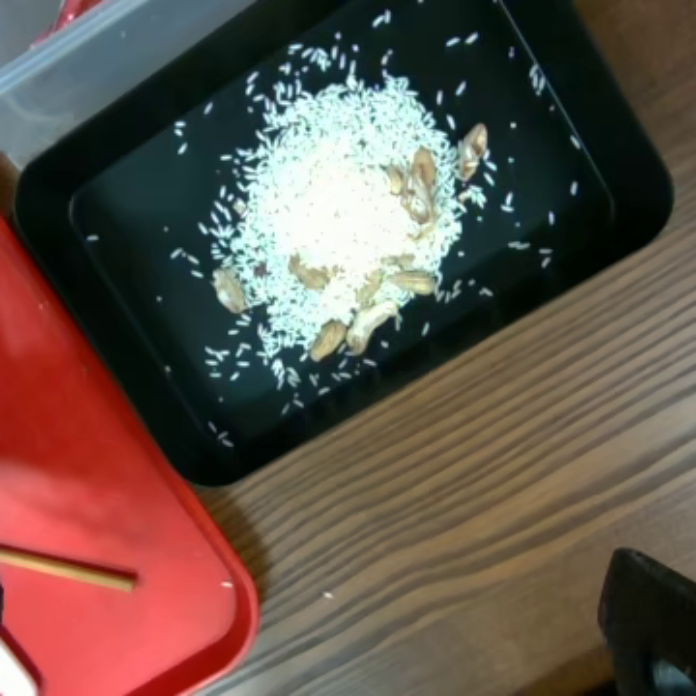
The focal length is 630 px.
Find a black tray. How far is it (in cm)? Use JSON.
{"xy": [109, 190], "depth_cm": 33.9}
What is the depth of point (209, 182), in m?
0.333
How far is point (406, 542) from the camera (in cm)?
35.2
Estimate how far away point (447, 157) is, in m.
0.320
